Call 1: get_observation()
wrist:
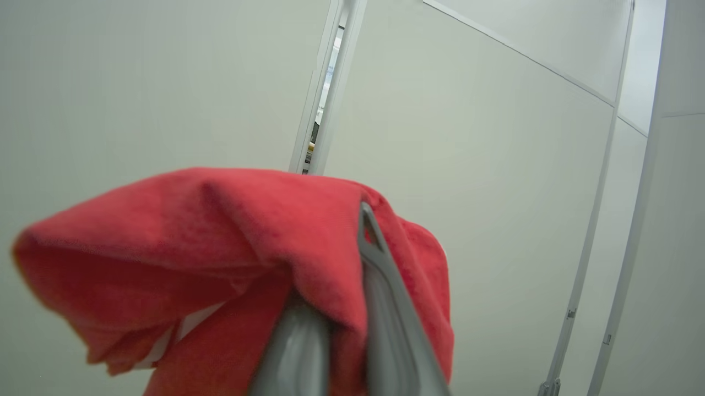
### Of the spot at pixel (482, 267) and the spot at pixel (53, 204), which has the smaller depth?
spot at pixel (53, 204)

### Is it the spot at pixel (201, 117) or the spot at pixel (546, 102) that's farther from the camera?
spot at pixel (546, 102)

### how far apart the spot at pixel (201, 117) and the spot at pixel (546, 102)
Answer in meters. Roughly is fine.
0.98

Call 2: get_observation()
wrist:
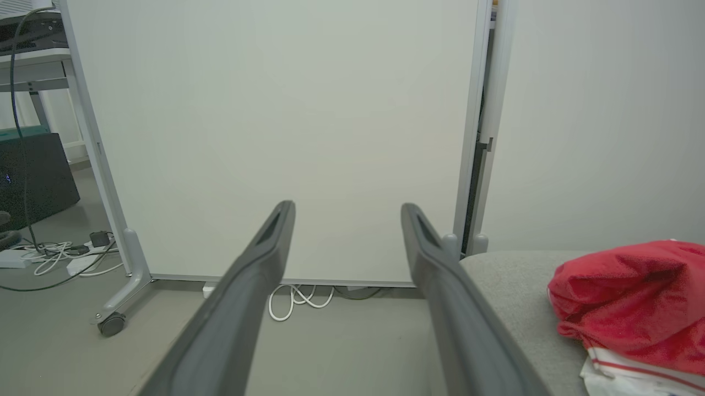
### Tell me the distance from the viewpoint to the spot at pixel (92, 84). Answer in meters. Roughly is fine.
0.67

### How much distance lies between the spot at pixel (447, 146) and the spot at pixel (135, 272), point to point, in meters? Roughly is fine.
1.01

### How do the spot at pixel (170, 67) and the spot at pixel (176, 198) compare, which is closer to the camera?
spot at pixel (170, 67)

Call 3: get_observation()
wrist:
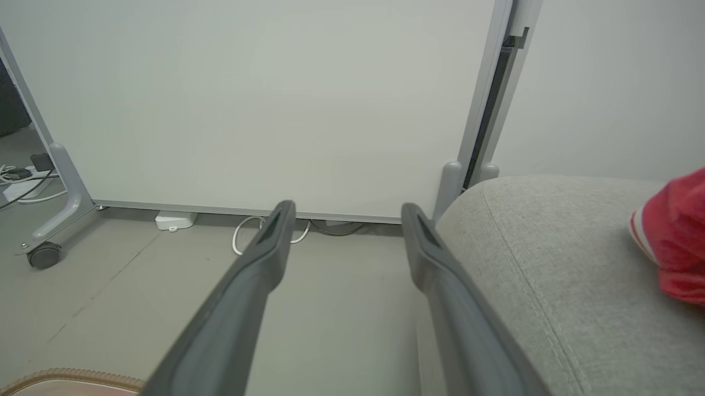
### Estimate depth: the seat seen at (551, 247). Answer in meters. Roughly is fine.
0.21

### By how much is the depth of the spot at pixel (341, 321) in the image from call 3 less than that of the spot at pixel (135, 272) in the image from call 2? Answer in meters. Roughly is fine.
0.31

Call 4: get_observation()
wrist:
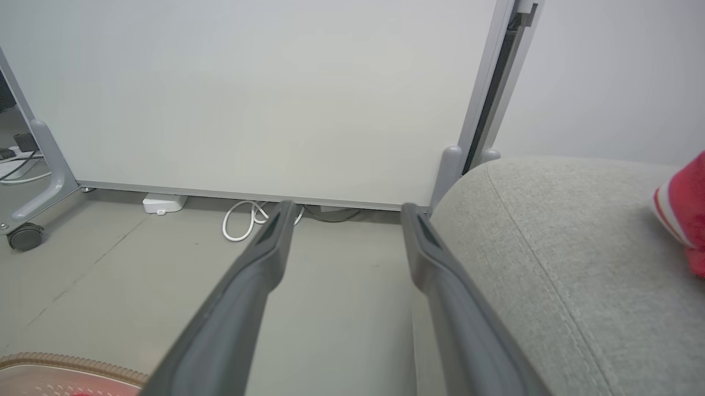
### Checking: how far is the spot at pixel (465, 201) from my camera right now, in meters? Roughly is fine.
0.28

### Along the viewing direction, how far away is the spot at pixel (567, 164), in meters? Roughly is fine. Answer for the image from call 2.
0.65

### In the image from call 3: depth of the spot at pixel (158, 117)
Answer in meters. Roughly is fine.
0.58

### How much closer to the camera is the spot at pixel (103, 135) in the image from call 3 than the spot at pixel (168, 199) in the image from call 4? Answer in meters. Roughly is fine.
0.10

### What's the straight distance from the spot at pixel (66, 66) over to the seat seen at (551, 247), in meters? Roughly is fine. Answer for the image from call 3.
0.88

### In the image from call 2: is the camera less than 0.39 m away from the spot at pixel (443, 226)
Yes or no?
no

